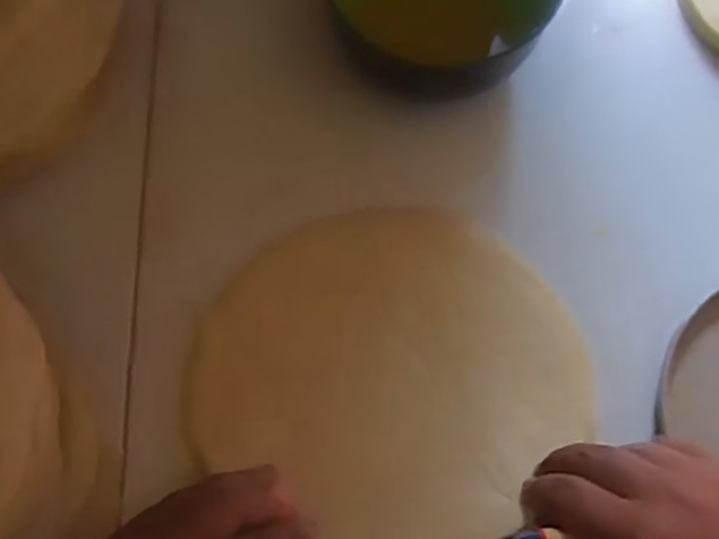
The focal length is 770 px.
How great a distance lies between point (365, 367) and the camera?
0.453m

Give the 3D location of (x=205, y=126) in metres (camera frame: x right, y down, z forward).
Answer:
(-0.106, -0.098, 0.522)

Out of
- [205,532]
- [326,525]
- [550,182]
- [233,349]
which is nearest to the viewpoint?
[205,532]

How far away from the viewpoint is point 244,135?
0.523 meters

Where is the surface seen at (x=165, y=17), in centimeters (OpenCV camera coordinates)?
(-13.9, -18.0, 54.5)

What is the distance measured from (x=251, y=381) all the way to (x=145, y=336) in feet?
0.251

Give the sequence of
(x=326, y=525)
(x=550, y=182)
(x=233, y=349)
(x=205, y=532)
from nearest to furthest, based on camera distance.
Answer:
(x=205, y=532), (x=326, y=525), (x=233, y=349), (x=550, y=182)

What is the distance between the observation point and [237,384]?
44.4 centimetres

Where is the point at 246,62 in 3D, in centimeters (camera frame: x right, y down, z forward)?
(-8.0, -14.5, 53.9)

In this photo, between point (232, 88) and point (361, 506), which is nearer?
point (361, 506)

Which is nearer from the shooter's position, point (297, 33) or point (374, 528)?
point (374, 528)

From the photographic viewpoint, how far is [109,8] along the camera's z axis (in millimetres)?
464

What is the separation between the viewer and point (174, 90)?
52.9 centimetres

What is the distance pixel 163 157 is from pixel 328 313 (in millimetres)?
161

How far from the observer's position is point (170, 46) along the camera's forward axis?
53.9cm

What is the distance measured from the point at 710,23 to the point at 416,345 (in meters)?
0.324

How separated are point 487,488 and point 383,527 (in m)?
0.061

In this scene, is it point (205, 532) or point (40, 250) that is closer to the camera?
point (205, 532)

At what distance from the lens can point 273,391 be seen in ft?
1.454

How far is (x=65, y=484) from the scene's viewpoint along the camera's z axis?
408mm

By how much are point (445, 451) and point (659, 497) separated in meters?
0.119

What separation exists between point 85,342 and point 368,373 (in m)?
0.168

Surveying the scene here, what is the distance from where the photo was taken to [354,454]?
1.423 feet
